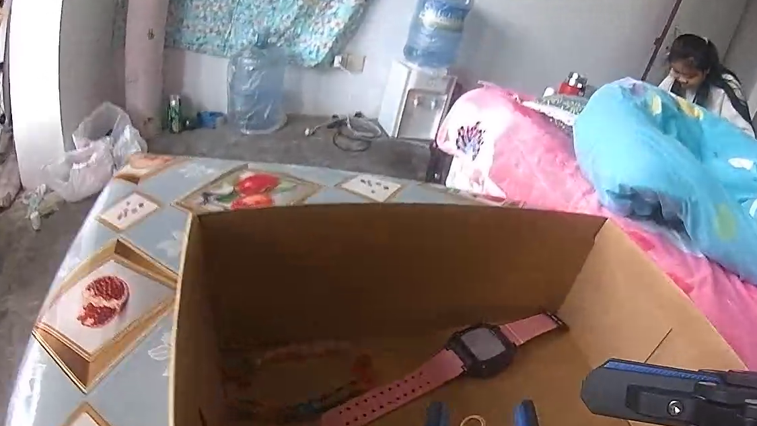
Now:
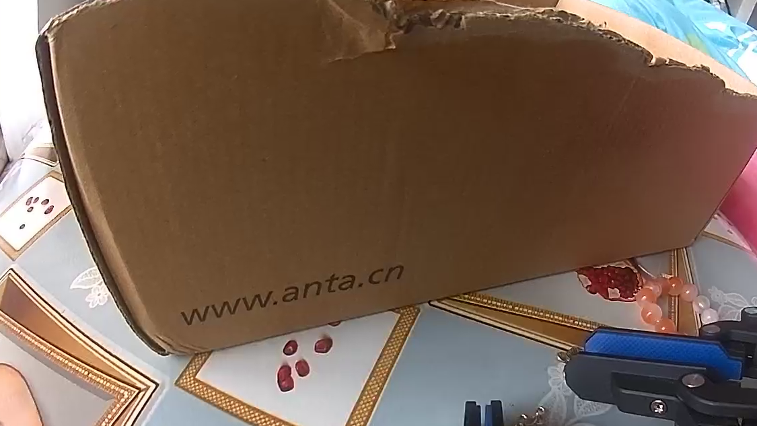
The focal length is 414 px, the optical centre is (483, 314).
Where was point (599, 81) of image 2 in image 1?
out of view
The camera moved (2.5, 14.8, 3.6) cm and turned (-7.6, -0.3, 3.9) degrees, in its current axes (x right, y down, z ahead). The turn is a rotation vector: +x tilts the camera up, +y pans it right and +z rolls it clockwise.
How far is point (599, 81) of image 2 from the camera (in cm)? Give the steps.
In image 1: out of view, so can't triangulate
Estimated depth ≈ 10.8 cm
